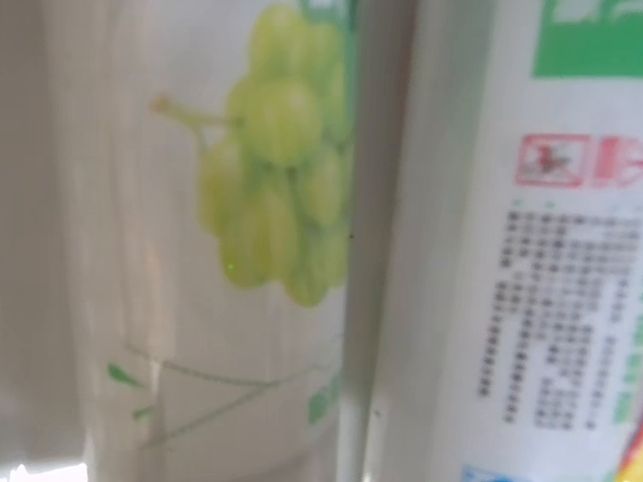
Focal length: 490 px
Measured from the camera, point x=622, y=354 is 9 centimeters away.
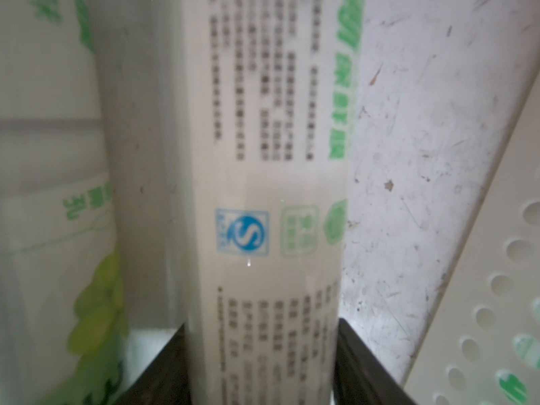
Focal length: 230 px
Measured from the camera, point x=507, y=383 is 8 centimeters away.
